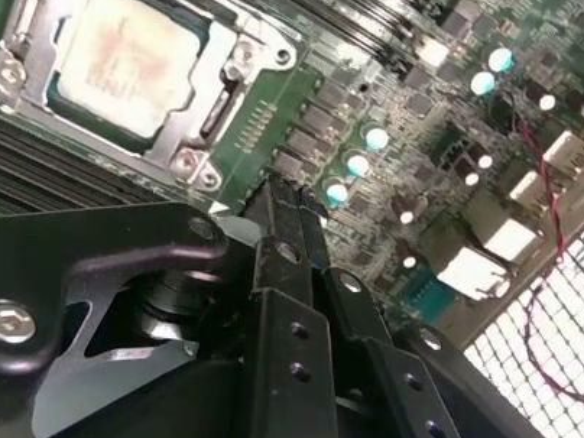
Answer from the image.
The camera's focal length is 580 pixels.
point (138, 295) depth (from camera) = 4in
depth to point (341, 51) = 8in
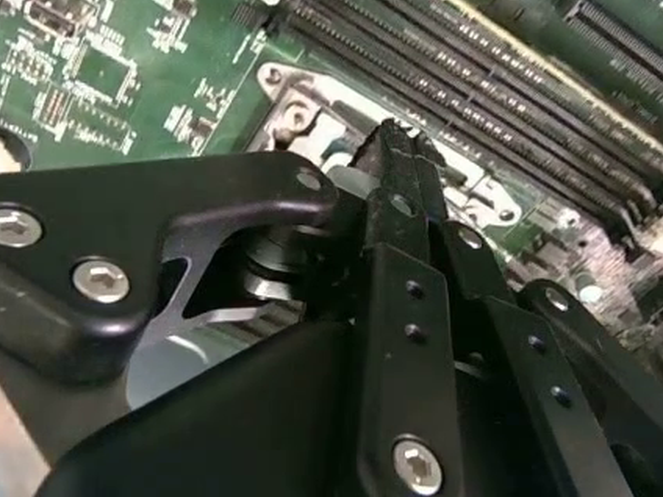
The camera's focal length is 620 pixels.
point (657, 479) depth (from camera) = 4in
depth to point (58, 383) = 3in
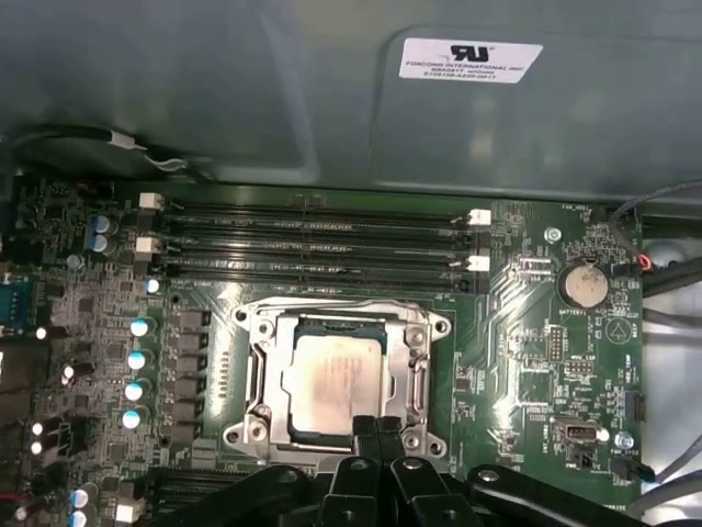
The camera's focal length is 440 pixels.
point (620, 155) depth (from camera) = 6in
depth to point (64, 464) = 8in
